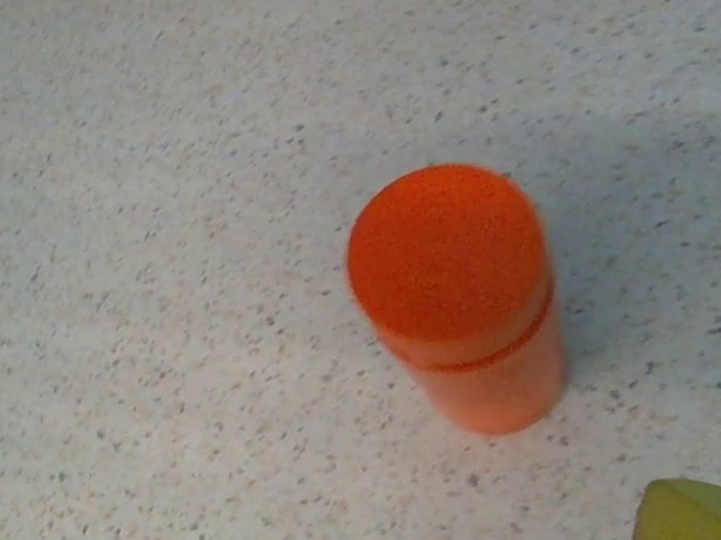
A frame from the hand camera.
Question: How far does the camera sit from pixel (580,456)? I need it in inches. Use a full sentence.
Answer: From the viewpoint of this photo, pixel (580,456) is 9.7in away.

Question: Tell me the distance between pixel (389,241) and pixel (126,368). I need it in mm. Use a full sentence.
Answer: The segment joining pixel (389,241) and pixel (126,368) has a length of 193mm.

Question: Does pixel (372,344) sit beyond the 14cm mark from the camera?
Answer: Yes

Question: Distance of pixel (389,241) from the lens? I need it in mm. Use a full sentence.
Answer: Measured from the camera, pixel (389,241) is 178mm away.

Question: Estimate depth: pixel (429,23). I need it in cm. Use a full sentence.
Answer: The depth of pixel (429,23) is 35.0cm.

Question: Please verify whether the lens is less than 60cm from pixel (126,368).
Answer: Yes

